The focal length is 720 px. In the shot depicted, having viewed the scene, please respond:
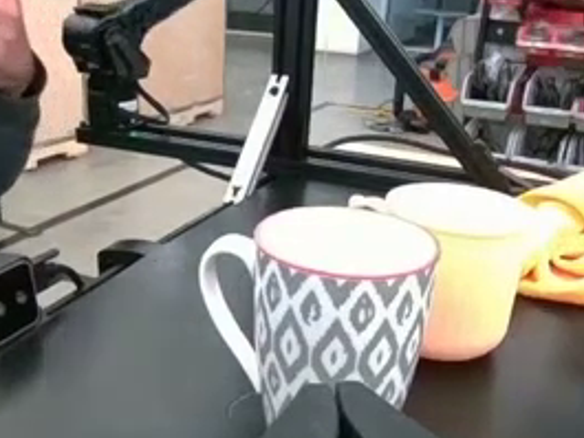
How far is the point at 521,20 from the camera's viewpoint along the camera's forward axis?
7.530ft

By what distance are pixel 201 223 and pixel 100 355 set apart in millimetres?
235

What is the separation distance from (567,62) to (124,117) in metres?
1.704

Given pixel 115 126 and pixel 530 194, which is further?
pixel 115 126

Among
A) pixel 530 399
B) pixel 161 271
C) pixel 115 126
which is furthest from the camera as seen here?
pixel 115 126

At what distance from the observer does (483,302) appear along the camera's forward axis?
41.1 centimetres

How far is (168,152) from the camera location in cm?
85.9

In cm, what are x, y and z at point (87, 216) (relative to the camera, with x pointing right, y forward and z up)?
(-82.5, 285.3, 0.6)

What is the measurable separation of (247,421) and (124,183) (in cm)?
300.2

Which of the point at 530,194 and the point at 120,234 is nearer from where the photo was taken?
the point at 530,194

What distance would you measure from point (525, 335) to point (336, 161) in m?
0.371

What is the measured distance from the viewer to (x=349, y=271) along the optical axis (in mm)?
297

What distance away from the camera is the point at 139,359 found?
0.414m

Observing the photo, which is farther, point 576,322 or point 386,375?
point 576,322

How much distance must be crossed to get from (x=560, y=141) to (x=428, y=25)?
2.844m

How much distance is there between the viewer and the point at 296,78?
75.7 cm

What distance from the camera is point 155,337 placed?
0.441 meters

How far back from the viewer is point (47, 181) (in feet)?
10.567

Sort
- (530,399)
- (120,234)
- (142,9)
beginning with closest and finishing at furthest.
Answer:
(530,399)
(142,9)
(120,234)

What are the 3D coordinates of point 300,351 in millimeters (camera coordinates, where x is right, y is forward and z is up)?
(4, 311, -58)

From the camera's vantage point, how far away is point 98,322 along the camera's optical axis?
455 mm

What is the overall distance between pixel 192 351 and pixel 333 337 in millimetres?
152

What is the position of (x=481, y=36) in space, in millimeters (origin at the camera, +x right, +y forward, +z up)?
(600, 2375, 576)
